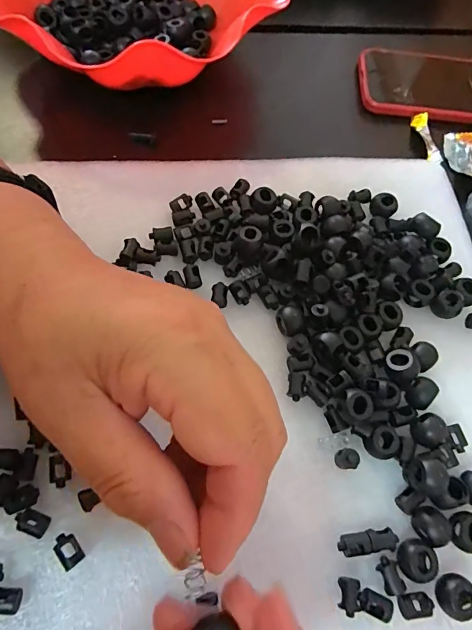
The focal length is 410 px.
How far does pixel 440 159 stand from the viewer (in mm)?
320

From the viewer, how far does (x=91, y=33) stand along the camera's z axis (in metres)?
0.31

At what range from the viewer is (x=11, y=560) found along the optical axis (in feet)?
0.62

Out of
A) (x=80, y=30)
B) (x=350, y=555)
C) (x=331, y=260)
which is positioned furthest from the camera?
(x=80, y=30)

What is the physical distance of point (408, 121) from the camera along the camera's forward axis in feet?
1.11

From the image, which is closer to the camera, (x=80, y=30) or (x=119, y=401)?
(x=119, y=401)

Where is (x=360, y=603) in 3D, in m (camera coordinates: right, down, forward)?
(0.057, 0.131, 0.194)

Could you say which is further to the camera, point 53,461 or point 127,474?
point 53,461

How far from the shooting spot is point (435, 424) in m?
0.22

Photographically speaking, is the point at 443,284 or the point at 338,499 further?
the point at 443,284

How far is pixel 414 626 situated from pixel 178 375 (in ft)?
0.58

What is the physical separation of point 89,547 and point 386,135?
35.8cm

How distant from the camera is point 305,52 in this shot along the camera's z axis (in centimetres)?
36.4

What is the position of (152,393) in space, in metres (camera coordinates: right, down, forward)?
(-0.023, 0.022, 0.115)

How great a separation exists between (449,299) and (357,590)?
167mm

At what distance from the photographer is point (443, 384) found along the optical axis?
0.802 ft

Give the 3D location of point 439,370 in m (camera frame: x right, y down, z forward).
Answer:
(0.119, 0.032, 0.247)

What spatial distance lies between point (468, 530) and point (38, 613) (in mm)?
203

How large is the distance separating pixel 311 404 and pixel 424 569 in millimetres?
89

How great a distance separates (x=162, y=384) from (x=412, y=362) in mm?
160

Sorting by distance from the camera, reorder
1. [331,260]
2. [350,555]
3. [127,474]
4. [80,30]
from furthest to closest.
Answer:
[80,30]
[331,260]
[350,555]
[127,474]

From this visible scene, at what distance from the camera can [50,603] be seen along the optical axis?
185 millimetres

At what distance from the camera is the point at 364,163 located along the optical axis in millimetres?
303
